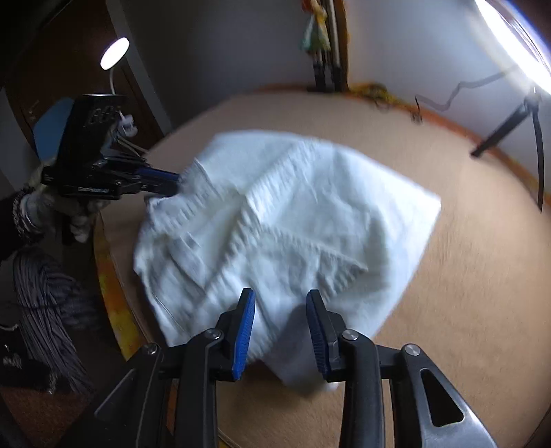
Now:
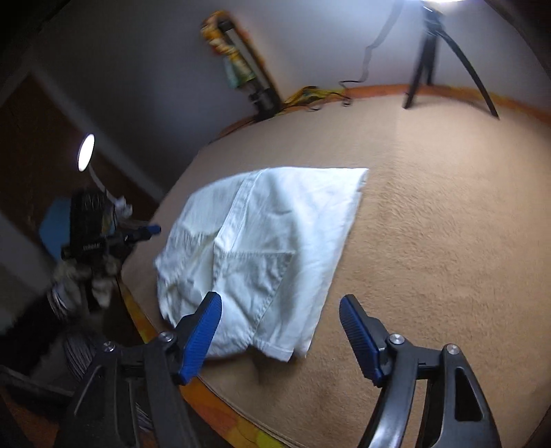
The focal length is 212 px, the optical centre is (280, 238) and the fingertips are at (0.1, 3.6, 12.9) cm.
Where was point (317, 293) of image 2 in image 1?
[379, 327]
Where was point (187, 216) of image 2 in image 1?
[210, 156]
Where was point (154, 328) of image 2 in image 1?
[118, 280]
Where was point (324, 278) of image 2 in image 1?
[389, 311]
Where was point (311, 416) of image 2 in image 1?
out of view
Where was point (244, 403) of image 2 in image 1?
[228, 424]
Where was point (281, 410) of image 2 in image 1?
[274, 442]
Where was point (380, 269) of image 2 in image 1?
[425, 315]
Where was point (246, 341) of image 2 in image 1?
[254, 353]
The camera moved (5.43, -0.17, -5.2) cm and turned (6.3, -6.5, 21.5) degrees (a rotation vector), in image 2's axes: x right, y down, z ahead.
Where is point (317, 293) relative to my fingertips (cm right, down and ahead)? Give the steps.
Same point in image 1: (379, 327)
Lens distortion: too large to triangulate
Depth by eye ≈ 15.8 cm
Right of the camera ≈ 2.9 cm
Down from the camera ≈ 4.2 cm
Offset = (right, down, depth) − fingertips = (2.9, 4.2, 15.8) − (0.1, 3.6, 12.9) = (2.8, 0.6, 2.9) cm
Between the fingers? no
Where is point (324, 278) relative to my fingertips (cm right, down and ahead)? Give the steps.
Same point in image 1: (389, 311)
Lens distortion: too large to triangulate
Depth by eye ≈ 16.2 cm
Right of the camera = (x − centre x) × depth ÷ focal length = (324 − 280) × 16.2 ÷ 212 = 3.4 cm
Down from the camera = (y − centre y) × depth ÷ focal length = (278 − 238) × 16.2 ÷ 212 = 3.1 cm
Offset = (right, down, depth) − fingertips = (3.4, 3.1, 16.2) − (0.1, 3.6, 12.9) = (3.3, -0.5, 3.3) cm
Between the fingers? no
